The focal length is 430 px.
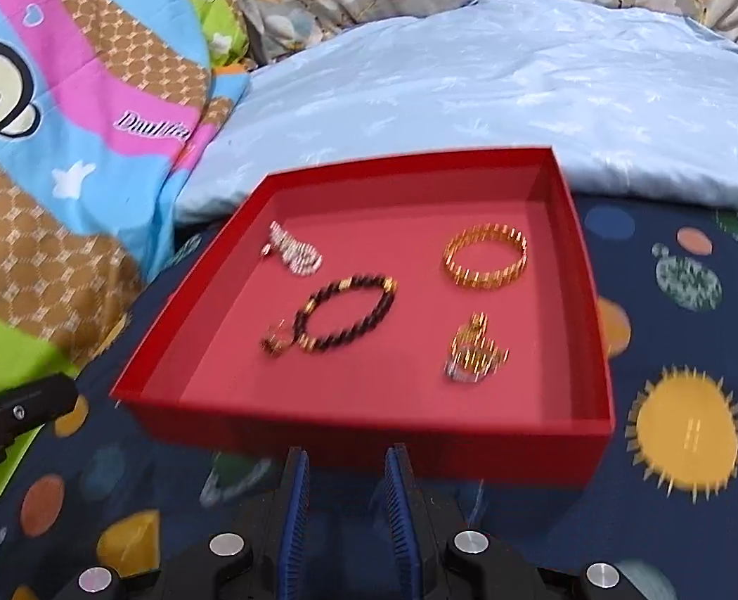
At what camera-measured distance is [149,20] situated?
1.810 feet

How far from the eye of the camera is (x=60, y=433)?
0.261 m

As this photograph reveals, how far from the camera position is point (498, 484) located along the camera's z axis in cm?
17.0

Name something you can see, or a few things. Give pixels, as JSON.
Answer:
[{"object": "planet-print bedspread", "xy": [731, 515]}]

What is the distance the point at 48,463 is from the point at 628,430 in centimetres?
37.2

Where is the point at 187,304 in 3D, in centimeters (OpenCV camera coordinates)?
(-11.9, 0.1, 26.9)

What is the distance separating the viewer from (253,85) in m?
0.747

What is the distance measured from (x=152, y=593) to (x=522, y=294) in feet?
0.807

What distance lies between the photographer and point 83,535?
191 millimetres

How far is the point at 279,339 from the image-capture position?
10.89 inches

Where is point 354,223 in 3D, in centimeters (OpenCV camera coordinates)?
(-1.2, -6.4, 36.0)

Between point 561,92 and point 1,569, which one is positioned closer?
point 1,569

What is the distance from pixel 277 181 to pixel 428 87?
0.265 meters

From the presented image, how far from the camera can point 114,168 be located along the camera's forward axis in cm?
44.2

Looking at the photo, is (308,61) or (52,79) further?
(308,61)

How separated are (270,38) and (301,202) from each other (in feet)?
2.794

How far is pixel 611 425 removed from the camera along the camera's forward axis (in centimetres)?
13.0

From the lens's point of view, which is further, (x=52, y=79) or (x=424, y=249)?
(x=52, y=79)
